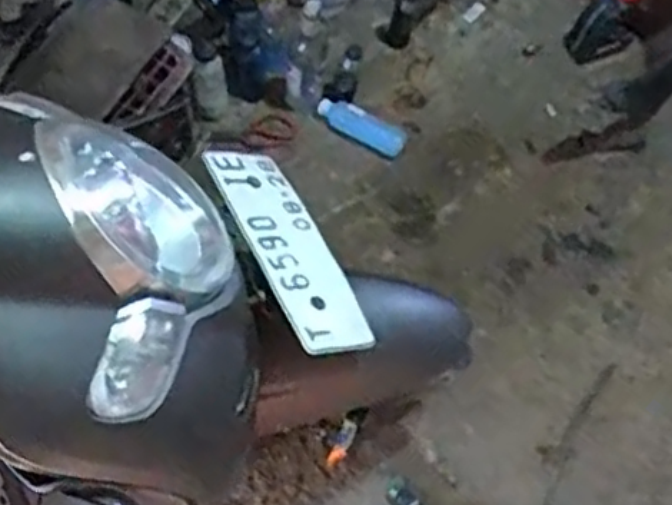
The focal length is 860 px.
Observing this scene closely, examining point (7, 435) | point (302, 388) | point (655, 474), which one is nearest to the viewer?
point (7, 435)

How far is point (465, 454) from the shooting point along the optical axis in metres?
1.515

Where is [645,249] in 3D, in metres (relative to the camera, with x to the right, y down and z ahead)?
(0.558, -0.001, 1.656)

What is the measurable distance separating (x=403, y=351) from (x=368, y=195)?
724 mm

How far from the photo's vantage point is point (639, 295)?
162.4 centimetres

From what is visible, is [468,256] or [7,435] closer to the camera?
[7,435]

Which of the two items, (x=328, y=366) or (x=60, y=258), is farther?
(x=328, y=366)

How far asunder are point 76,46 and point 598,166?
99.9cm

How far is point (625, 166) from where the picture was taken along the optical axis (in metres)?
1.730

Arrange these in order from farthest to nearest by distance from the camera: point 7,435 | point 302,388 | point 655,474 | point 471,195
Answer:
point 471,195
point 655,474
point 302,388
point 7,435

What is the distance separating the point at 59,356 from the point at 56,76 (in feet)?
2.600

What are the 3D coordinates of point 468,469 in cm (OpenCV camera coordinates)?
(22.6, 37.8, 150.3)

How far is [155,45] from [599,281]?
0.897 metres

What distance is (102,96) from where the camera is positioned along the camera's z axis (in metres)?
1.393

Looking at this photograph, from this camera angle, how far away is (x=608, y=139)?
176.5 cm

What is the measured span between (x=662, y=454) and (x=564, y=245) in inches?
15.96

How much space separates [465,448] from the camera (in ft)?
4.987

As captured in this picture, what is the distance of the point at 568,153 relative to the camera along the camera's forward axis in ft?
5.796

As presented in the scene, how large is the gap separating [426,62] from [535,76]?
217 mm

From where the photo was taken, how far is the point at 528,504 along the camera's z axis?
4.881ft

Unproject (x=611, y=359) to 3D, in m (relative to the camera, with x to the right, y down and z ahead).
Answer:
(0.482, 0.193, 1.584)

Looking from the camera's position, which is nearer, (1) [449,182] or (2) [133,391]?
(2) [133,391]

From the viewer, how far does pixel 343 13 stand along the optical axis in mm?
1815
